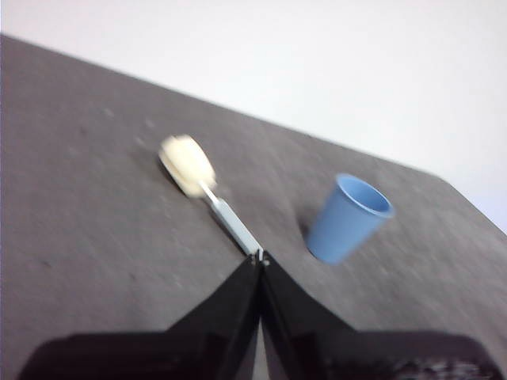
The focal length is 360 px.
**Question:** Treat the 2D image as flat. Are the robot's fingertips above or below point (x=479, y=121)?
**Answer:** below

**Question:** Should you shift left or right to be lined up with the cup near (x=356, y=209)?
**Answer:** right

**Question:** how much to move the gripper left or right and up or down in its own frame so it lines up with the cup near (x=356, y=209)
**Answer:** 121 millimetres right, 106 millimetres down

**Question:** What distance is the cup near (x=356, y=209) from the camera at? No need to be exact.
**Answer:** ~446 millimetres

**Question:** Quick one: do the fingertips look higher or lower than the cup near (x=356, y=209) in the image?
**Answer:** lower

